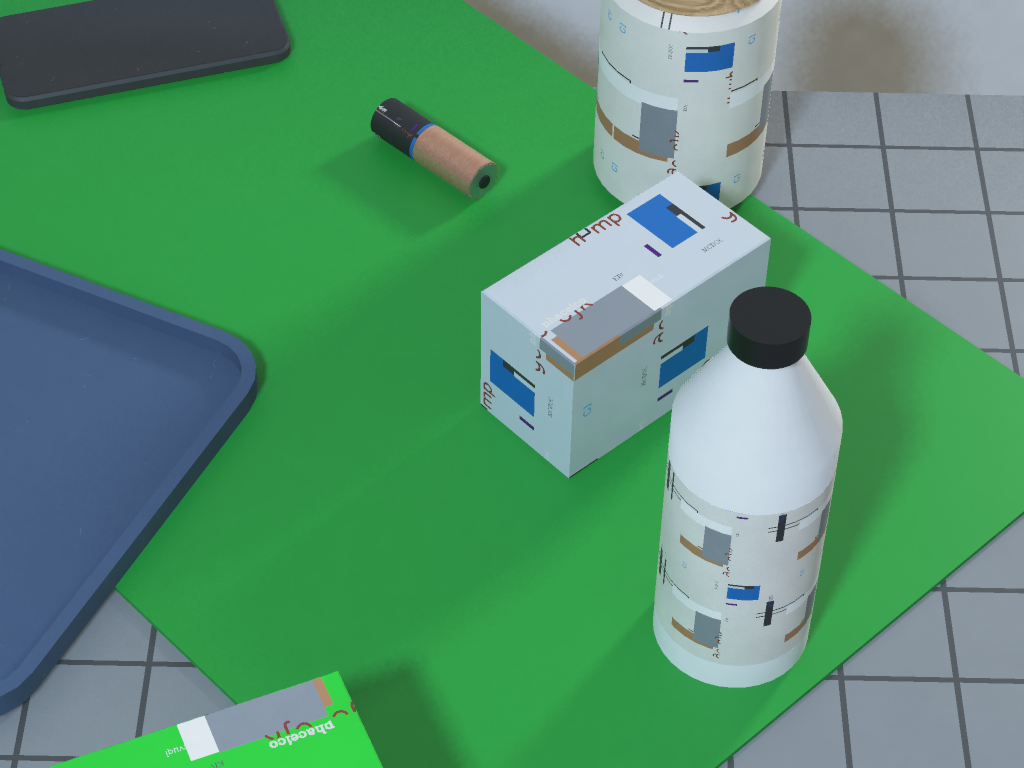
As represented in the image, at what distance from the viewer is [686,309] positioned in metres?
1.05

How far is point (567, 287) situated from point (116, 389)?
0.707 feet

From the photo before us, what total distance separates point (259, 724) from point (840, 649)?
26.1 cm

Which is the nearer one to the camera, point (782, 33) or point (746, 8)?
point (746, 8)

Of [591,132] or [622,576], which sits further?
[591,132]

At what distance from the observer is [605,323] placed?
3.373ft

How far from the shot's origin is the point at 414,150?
1.20 meters

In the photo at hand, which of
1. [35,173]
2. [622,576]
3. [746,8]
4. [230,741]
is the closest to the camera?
[230,741]

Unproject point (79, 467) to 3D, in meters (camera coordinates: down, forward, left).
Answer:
(0.037, 1.062, 0.191)

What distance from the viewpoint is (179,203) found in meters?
1.19

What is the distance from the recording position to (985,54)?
1.68 m

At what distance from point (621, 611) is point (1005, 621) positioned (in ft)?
0.53

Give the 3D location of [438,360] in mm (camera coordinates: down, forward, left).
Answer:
(-11, 1114, 34)

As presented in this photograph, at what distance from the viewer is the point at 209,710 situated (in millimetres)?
980

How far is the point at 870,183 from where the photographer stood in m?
1.21

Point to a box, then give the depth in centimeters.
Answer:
(615, 321), 102.9 centimeters

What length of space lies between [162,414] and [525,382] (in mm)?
168

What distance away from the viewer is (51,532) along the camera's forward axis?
1.04m
